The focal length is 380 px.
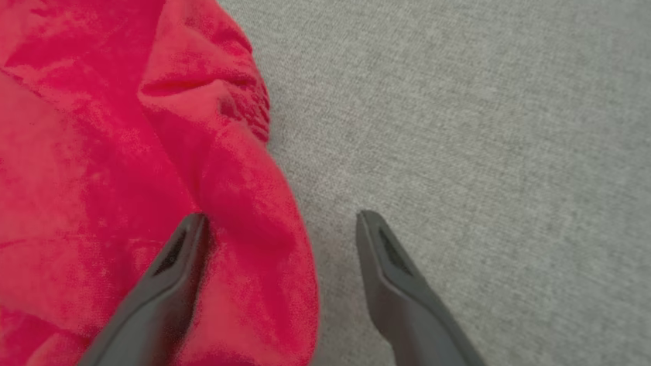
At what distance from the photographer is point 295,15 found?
165mm

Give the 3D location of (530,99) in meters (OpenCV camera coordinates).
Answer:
(0.071, -0.029, 0.143)

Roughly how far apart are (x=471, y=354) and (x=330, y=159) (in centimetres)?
7.5

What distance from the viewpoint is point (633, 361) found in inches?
4.05

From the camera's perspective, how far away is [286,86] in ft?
0.477

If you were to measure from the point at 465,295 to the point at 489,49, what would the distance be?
97mm

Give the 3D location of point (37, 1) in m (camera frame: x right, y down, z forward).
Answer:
(-0.100, -0.063, 0.120)

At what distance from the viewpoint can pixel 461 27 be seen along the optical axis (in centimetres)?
16.2

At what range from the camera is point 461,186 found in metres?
0.126

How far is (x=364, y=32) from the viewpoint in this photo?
0.160 meters

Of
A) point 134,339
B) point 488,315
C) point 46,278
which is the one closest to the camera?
point 134,339

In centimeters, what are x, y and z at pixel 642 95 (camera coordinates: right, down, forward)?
(11.0, -3.1, 14.5)

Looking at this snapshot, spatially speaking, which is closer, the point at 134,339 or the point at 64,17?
the point at 134,339

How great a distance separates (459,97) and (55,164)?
0.441ft

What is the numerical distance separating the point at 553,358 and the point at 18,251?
0.140 m

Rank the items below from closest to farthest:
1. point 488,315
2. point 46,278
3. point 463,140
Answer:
point 46,278 → point 488,315 → point 463,140

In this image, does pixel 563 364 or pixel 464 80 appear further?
pixel 464 80

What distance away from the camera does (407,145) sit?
133 millimetres

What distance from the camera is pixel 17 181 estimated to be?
3.85 inches

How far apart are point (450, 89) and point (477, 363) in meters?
0.102

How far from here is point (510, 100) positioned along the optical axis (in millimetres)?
142

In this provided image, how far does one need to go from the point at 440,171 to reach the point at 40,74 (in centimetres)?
13.9

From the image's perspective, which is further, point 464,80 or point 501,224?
point 464,80
